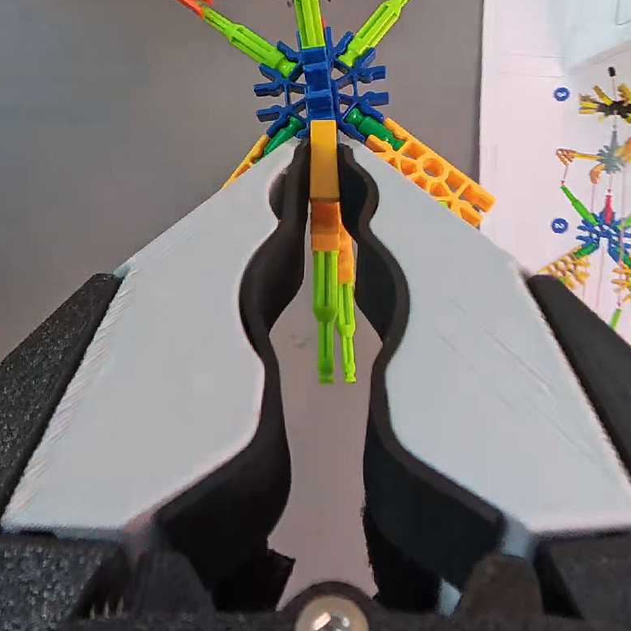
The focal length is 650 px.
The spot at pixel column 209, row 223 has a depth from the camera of 0.107 metres.
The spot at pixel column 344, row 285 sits 0.155 metres from the camera.
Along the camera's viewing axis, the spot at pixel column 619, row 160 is 0.258 metres out.
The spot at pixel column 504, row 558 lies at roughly 0.064 metres from the camera.
